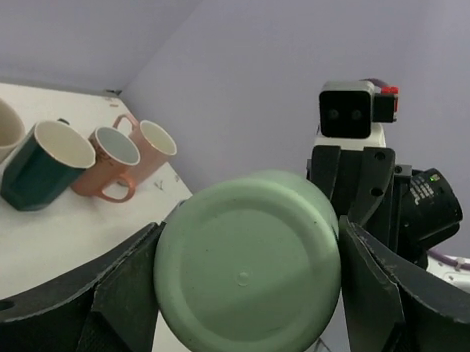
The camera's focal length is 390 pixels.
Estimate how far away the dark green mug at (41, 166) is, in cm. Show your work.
Real size ≈ 12.6 cm
Endpoints: (7, 201), (77, 132)
Size in pixels = sqrt((77 - 7)^2 + (201 - 132)^2) = 98 px
Depth = focal length * real size / size in pixels = 390 * 12.6 / 98 = 50.1 cm
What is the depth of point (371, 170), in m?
0.274
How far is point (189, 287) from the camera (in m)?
0.119
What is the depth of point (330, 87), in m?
0.307
